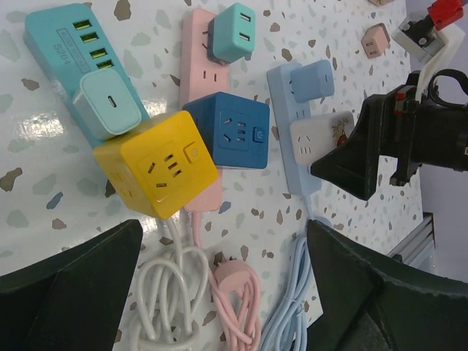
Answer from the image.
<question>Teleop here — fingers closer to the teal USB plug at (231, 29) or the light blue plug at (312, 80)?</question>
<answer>the teal USB plug</answer>
